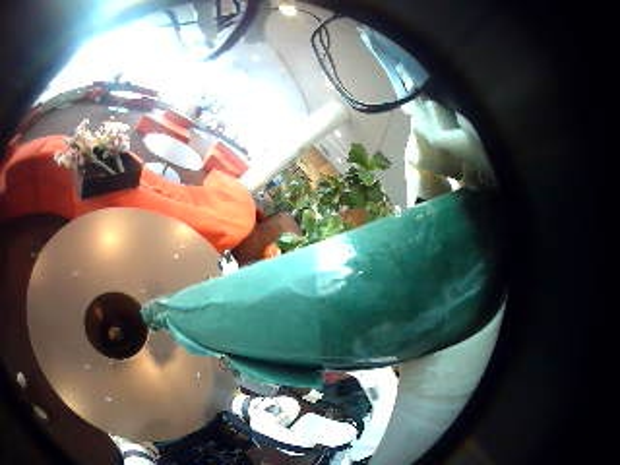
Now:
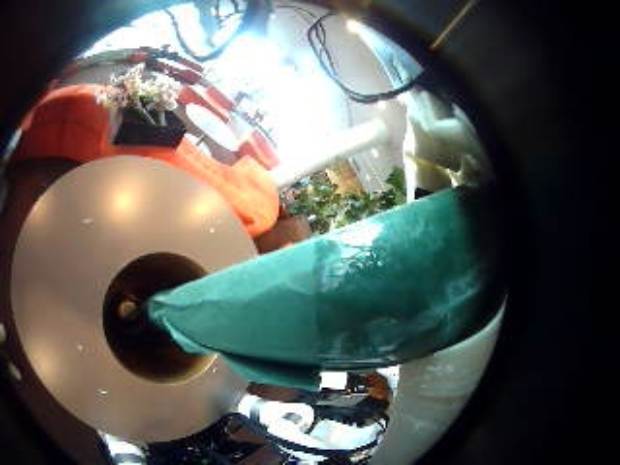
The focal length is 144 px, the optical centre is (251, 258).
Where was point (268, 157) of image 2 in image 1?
[236, 165]
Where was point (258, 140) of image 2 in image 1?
[223, 151]
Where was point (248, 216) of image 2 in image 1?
[223, 230]
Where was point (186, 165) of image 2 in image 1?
[153, 200]
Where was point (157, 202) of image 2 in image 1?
[126, 245]
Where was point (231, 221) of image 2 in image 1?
[195, 243]
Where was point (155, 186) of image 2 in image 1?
[122, 233]
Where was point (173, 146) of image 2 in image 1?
[135, 187]
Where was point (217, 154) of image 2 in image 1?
[185, 175]
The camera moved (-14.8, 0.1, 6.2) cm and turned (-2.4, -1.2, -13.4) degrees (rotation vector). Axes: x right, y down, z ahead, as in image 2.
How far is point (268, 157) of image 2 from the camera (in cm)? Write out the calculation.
Match in image 1: (236, 165)
Lens distortion: too large to triangulate
Estimated depth ≈ 284.3 cm
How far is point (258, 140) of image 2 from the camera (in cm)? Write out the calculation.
Match in image 1: (223, 151)
Lens distortion: too large to triangulate
Estimated depth ≈ 274.6 cm
